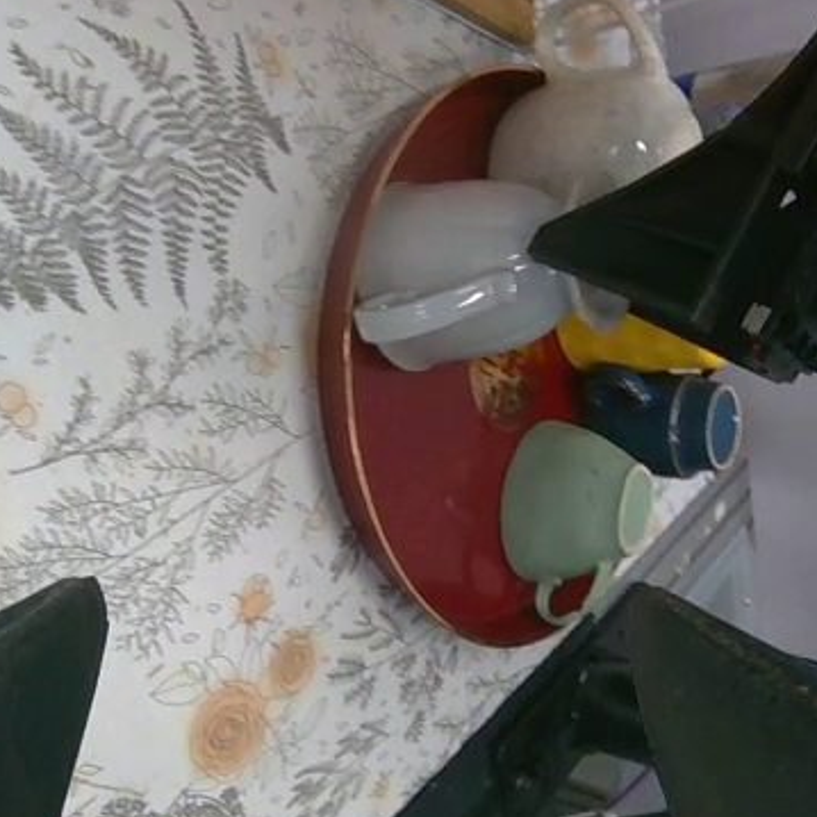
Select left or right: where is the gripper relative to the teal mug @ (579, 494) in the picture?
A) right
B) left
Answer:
B) left
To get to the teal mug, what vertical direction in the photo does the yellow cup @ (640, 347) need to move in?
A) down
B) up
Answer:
A) down
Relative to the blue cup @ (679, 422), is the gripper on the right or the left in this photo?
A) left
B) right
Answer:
A) left
